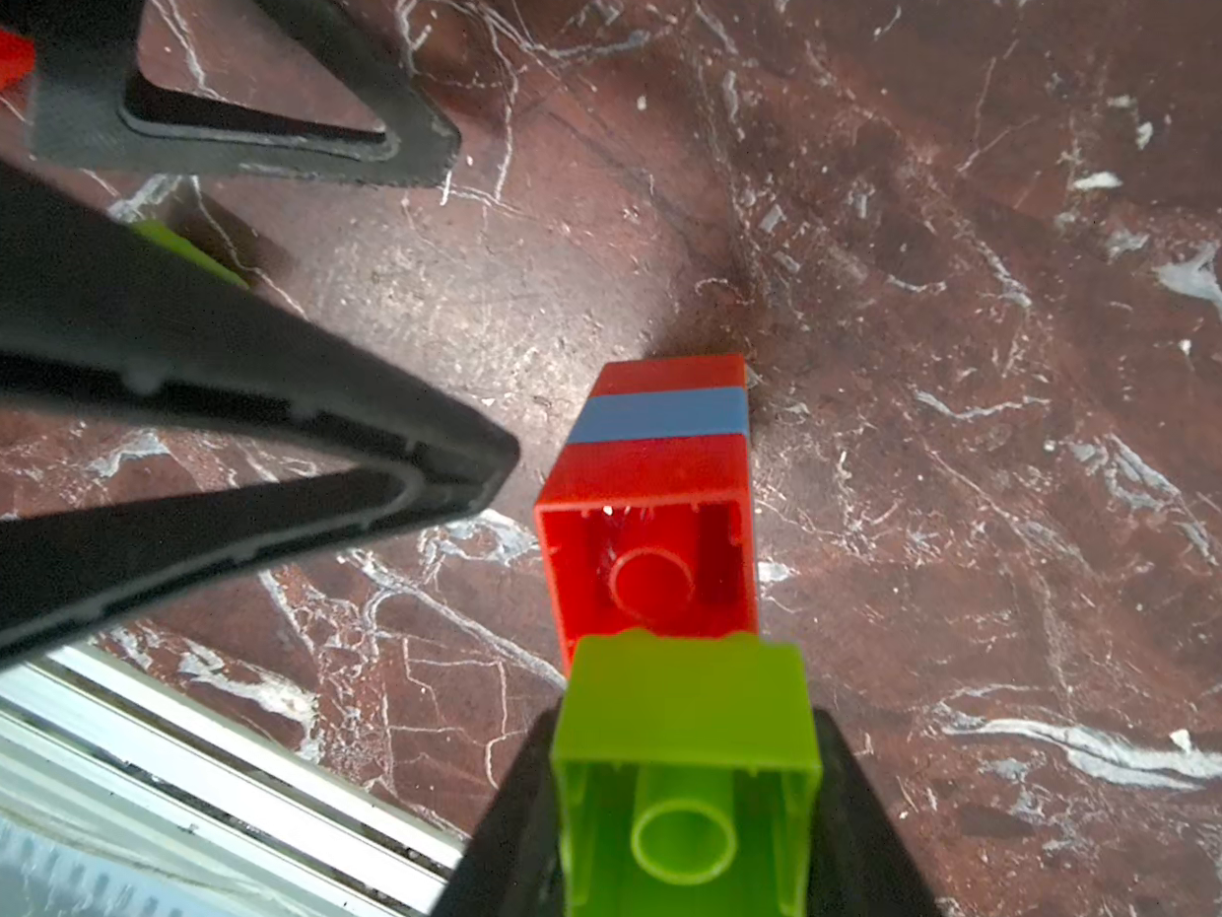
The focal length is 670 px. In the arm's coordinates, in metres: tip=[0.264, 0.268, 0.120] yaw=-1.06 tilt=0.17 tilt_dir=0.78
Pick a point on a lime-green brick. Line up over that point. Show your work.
Lime-green brick: pixel (686, 753)
Where the gripper would land: (685, 743)
Error right in the image ≈ 0.001 m
Error up in the image ≈ 0.012 m
Image right, in the arm's axes = (cos(yaw), sin(yaw)) = (cos(-1.06), sin(-1.06)) = (0.489, -0.872)
Image up, in the arm's axes = (-sin(yaw), cos(yaw)) = (0.872, 0.489)
Move = error right × image right + error up × image up = 0.001 × (0.489, -0.872) + 0.012 × (0.872, 0.489) = (0.011, 0.005) m
New position = tip + move = (0.264, 0.268) + (0.011, 0.005) = (0.275, 0.273) m
Distance to move = √(0.011² + 0.005²) = 0.012 m
Lined up before the move (within 0.02 m)? 0.012 < 0.02, so yes
